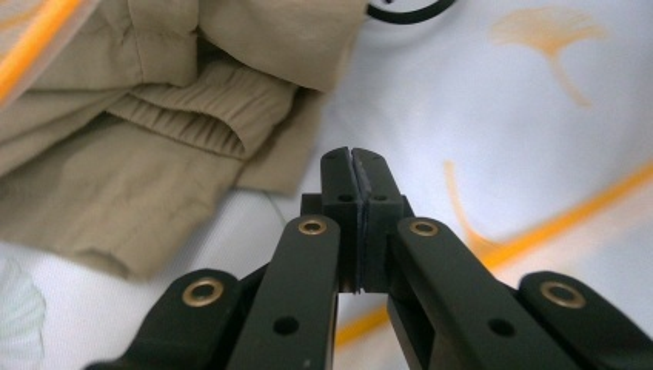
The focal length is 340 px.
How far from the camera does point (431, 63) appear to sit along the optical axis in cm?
15.7

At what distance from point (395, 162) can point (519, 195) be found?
0.049 metres

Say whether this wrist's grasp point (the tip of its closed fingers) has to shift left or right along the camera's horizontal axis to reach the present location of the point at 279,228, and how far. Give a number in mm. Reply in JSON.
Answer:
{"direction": "left", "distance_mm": 27}

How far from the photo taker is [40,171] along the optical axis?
0.124 meters

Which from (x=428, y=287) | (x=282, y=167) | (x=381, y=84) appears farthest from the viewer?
(x=381, y=84)

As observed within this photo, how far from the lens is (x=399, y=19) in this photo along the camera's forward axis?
0.549 feet

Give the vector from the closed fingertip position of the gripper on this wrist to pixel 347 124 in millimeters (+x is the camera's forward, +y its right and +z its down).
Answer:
(32, -1, -28)

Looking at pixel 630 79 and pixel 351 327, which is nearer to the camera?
pixel 351 327

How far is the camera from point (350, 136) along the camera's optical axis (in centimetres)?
14.1

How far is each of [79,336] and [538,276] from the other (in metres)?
0.134

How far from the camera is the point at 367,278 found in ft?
0.246

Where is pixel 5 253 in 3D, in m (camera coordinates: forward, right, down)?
(0.122, -0.118, 0.025)

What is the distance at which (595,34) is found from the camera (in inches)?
6.37

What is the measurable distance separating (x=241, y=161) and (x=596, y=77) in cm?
16.3

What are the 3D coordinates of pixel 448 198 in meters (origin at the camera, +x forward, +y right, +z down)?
(0.128, 0.047, 0.005)

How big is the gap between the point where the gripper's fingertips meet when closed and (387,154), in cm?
3.2

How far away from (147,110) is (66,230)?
0.171ft

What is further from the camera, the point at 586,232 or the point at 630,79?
the point at 630,79

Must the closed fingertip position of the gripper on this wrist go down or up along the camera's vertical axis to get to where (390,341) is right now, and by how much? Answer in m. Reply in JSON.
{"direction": "down", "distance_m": 0.049}

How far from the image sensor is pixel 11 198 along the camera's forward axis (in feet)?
0.400

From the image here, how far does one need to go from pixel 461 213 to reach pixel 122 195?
4.96 inches

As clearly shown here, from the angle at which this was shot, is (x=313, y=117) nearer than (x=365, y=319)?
No

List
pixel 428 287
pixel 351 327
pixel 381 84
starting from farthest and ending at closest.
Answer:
pixel 381 84, pixel 351 327, pixel 428 287

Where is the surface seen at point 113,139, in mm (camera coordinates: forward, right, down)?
(131, -84, -18)

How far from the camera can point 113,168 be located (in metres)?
0.126

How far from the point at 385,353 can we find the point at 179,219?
0.275 feet

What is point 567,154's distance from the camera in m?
0.136
